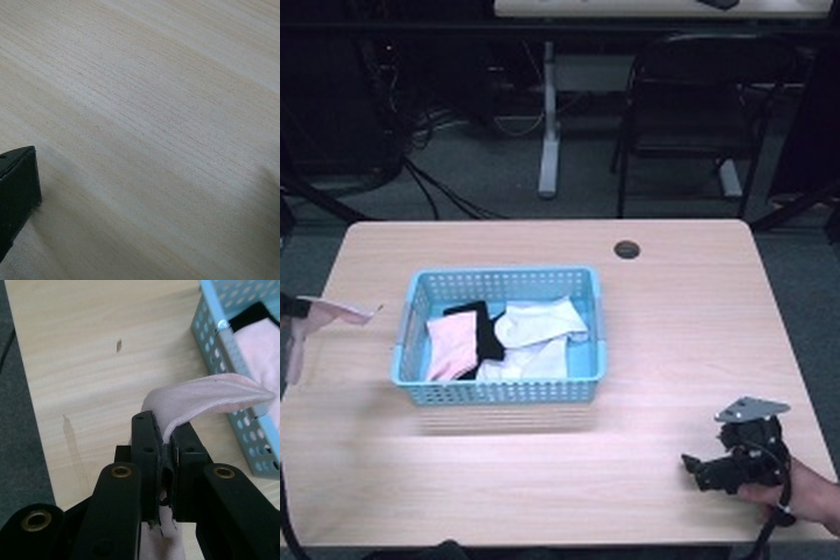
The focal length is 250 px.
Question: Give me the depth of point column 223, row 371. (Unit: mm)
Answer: I'd estimate 258 millimeters.

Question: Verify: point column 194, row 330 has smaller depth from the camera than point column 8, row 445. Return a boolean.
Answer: true

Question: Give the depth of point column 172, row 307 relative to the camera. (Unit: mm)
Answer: It's 312 millimeters away.

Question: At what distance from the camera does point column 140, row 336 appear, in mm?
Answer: Roughly 301 millimeters.

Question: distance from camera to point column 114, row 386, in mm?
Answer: Approximately 286 millimeters.

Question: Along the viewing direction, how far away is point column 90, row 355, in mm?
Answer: Approximately 293 millimeters.

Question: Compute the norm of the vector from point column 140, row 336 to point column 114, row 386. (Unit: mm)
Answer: Best guess: 70 millimeters.

